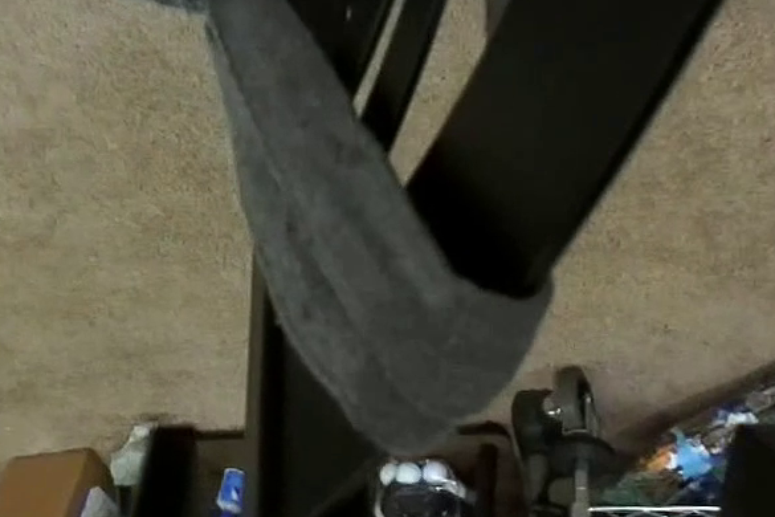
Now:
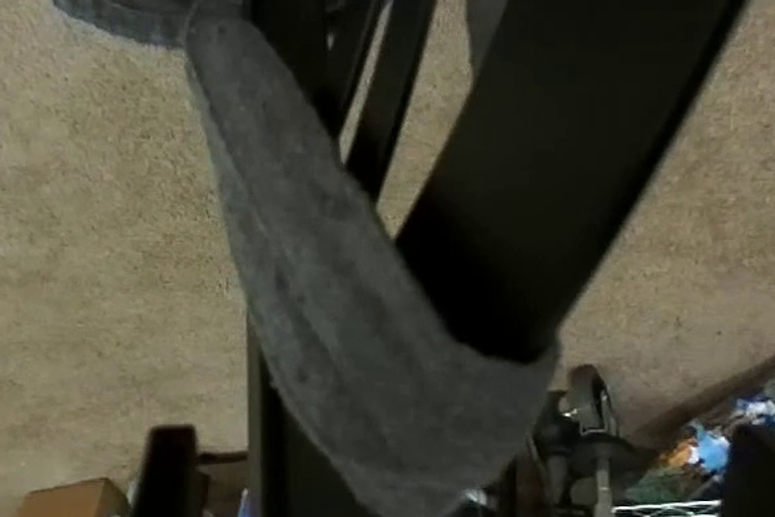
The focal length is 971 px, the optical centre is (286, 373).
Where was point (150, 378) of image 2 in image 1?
[140, 351]
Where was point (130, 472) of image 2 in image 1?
[117, 448]
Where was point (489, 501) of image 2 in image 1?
[468, 495]
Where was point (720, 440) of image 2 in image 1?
[698, 448]
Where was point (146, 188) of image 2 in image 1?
[149, 161]
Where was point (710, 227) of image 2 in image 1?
[704, 237]
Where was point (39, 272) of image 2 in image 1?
[36, 237]
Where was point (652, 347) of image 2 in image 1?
[639, 353]
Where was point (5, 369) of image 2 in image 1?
out of view
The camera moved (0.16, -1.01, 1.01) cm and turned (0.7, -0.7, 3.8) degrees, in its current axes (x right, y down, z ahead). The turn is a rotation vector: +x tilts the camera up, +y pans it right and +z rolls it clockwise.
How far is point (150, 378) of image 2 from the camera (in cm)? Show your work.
Same point in image 1: (140, 351)
Lens distortion: small
With the camera's turn undone = (140, 351) rotated by (-0.7, 0.7, -3.8) degrees = (151, 372)
Parallax in y = 372 - 378 = -6 px, too small to triangulate
Depth by eye ≈ 160.2 cm
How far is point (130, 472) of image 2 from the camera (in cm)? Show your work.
Same point in image 1: (117, 448)
Lens distortion: small
With the camera's turn undone = (117, 448) rotated by (-0.7, 0.7, -3.8) degrees = (135, 470)
Parallax in x = 135 - 130 = 5 px, too small to triangulate
Depth by eye ≈ 184.0 cm
